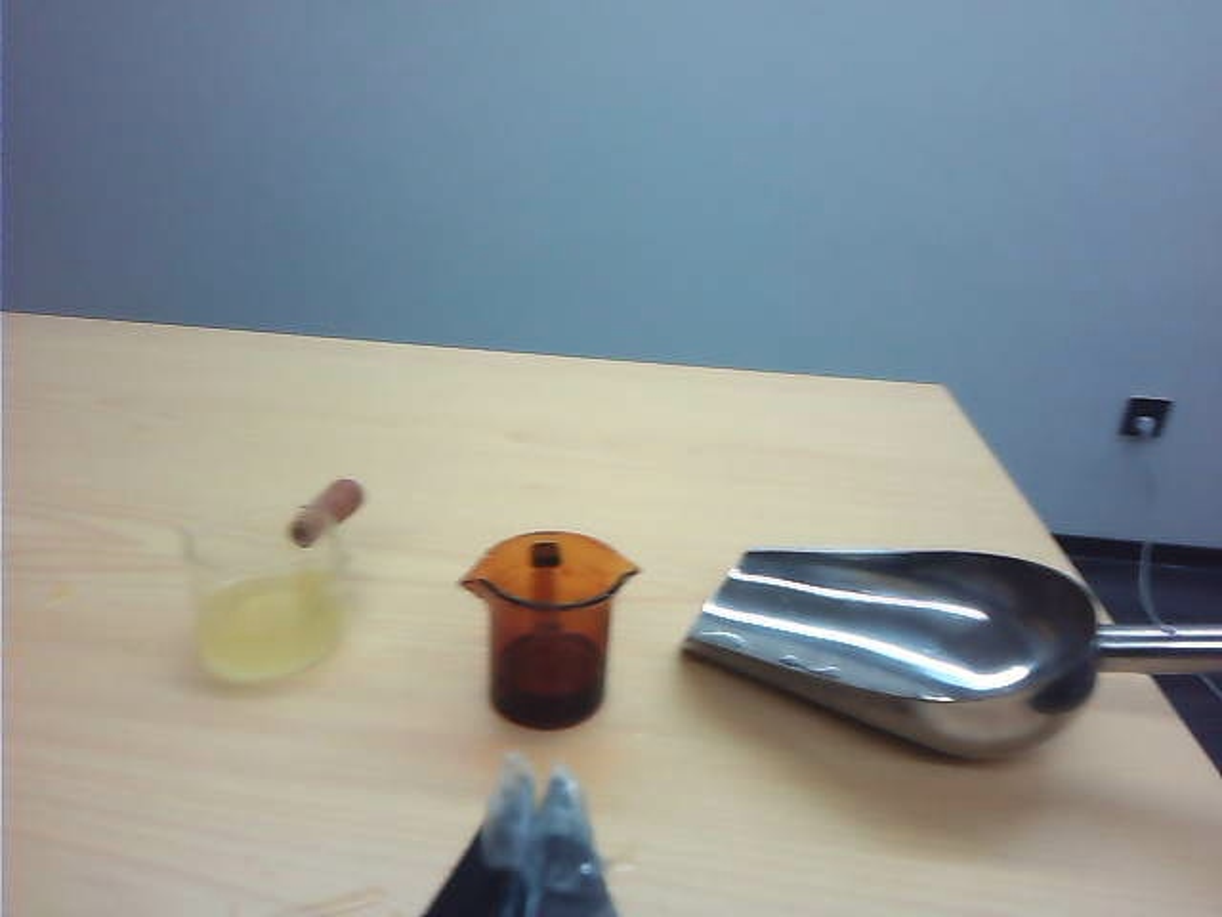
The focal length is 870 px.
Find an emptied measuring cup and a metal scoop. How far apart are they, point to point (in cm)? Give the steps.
Emptied measuring cup: pixel (548, 583), depth ≈ 35.3 cm
Metal scoop: pixel (965, 654), depth ≈ 36.9 cm
Gap across the image ≈ 17.8 cm
Depth gap = 36.9 - 35.3 = 1.6 cm
Straight-line distance = sqrt(gap across the image^2 + depth gap^2) = sqrt(17.8^2 + 1.6^2) = 17.9 cm
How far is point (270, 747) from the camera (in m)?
0.332
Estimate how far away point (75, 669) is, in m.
0.367
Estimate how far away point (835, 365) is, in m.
1.872
